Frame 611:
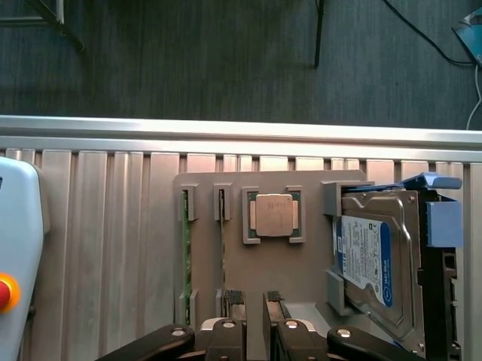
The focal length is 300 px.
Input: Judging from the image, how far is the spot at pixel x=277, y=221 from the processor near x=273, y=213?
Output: 9 mm
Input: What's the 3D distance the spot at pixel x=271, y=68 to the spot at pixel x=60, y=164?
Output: 1040 mm
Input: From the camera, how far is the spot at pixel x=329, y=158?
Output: 332 mm
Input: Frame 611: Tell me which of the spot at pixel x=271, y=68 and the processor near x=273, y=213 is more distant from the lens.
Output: the spot at pixel x=271, y=68
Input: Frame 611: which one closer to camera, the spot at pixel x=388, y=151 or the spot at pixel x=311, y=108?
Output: the spot at pixel x=388, y=151
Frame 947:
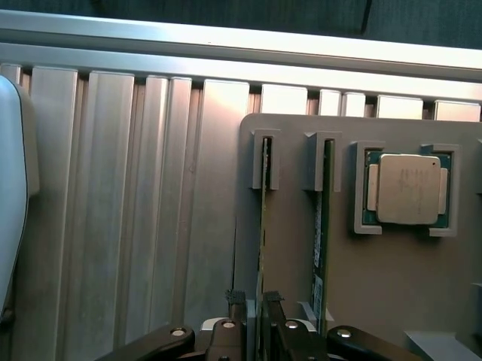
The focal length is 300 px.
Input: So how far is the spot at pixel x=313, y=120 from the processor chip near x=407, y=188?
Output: 72 mm
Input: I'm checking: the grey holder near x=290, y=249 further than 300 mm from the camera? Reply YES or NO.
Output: NO
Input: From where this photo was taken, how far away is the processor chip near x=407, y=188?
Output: 181 mm
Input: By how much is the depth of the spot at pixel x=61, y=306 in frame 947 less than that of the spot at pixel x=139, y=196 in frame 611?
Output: 120 mm
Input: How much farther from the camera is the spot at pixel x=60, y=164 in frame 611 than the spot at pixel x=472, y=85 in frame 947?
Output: 120 mm
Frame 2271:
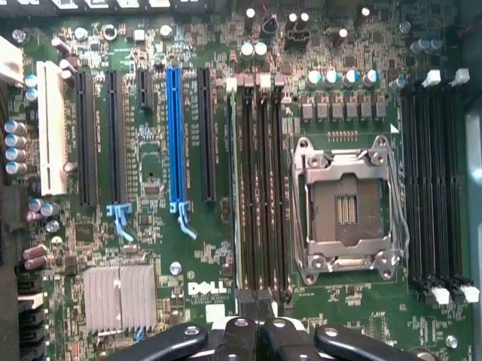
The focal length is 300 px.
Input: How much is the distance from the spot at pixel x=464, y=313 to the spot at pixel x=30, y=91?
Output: 342 mm
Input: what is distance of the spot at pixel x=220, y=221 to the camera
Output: 207 mm
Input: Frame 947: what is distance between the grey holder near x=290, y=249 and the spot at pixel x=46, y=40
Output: 222 mm
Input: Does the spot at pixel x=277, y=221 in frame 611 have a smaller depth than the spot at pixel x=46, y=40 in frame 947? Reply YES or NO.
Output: NO
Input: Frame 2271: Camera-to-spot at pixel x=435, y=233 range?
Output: 211 mm
